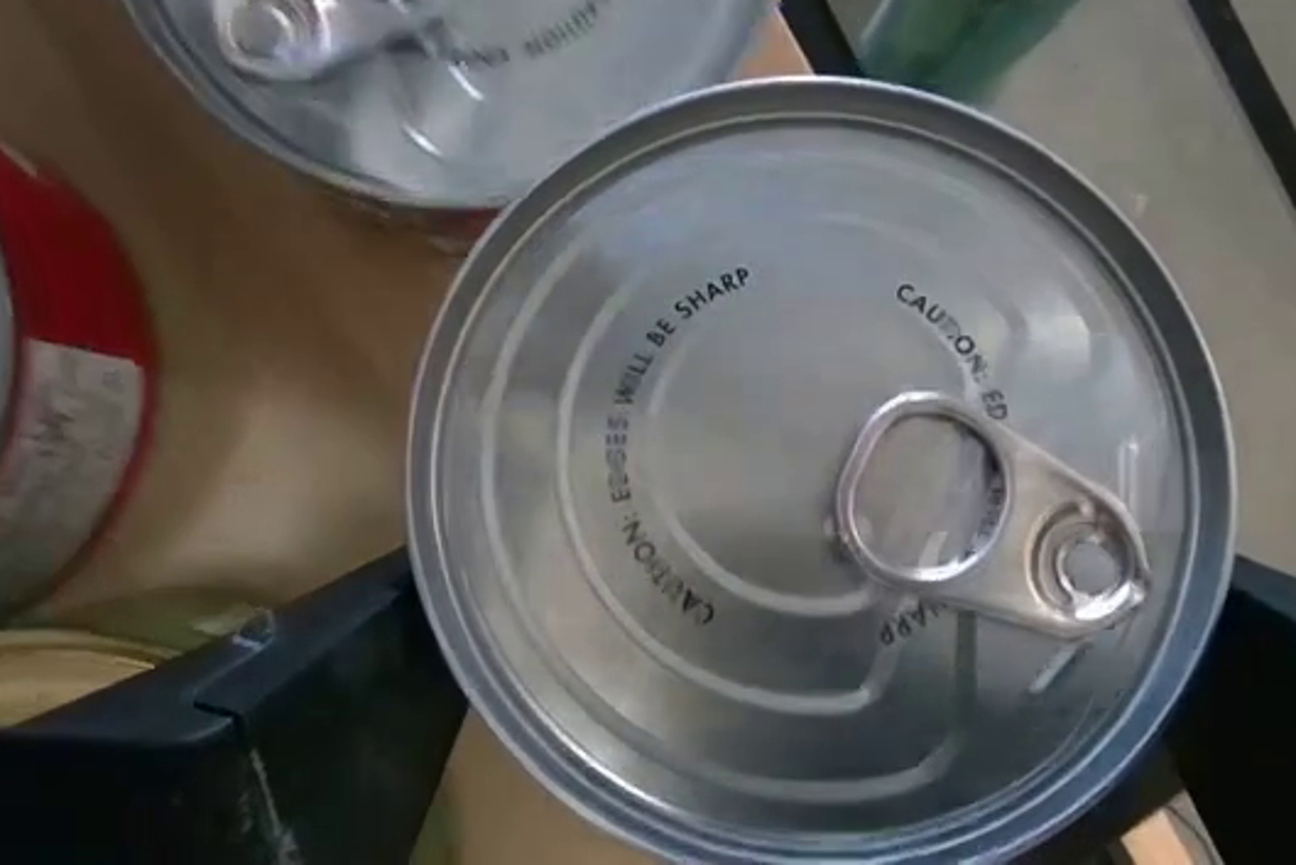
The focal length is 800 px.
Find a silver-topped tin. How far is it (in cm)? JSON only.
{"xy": [817, 476], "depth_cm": 7.9}
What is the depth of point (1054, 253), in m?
0.085
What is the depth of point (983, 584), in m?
0.077
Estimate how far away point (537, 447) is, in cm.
8.1
